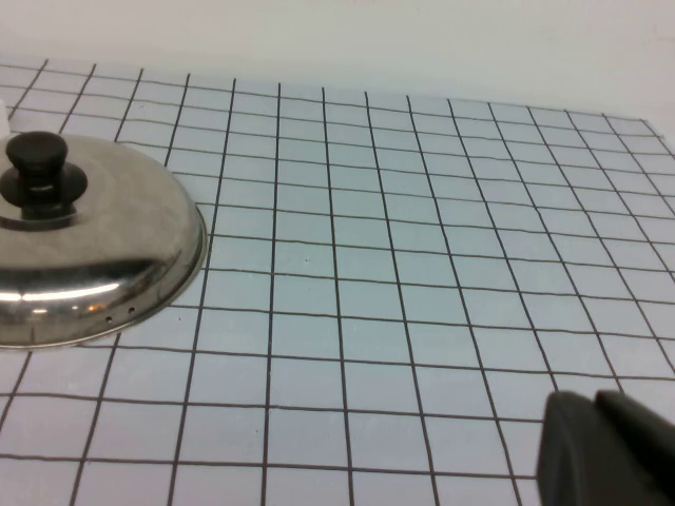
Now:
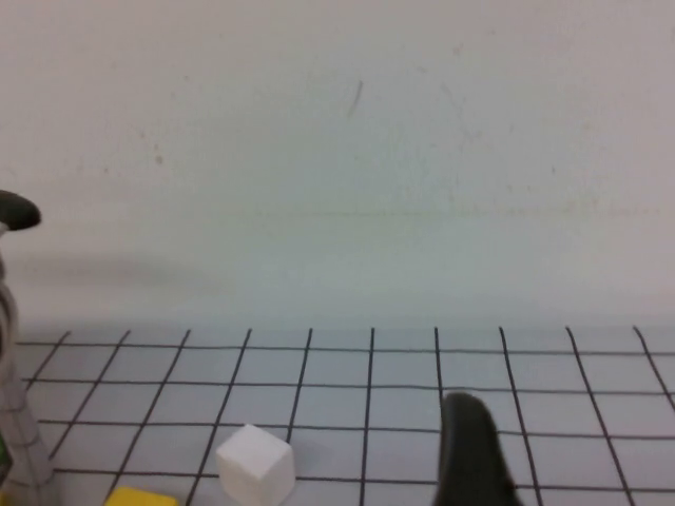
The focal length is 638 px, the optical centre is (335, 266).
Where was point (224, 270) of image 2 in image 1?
out of view
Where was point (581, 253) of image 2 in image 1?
[245, 16]
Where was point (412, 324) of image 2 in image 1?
[127, 58]
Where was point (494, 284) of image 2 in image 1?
[185, 32]
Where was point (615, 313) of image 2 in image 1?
[271, 67]
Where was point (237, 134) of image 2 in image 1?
out of view
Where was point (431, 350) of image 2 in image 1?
[134, 74]
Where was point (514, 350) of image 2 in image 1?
[194, 81]
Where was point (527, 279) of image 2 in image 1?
[209, 32]
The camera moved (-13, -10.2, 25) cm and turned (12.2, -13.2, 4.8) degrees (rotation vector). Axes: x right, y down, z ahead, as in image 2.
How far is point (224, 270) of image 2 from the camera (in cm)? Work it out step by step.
Same point in image 1: out of view, so can't triangulate
Depth by eye ~ 50.5 cm
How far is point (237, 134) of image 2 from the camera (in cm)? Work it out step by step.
Same point in image 1: out of view, so can't triangulate
Depth by eye ~ 45.0 cm
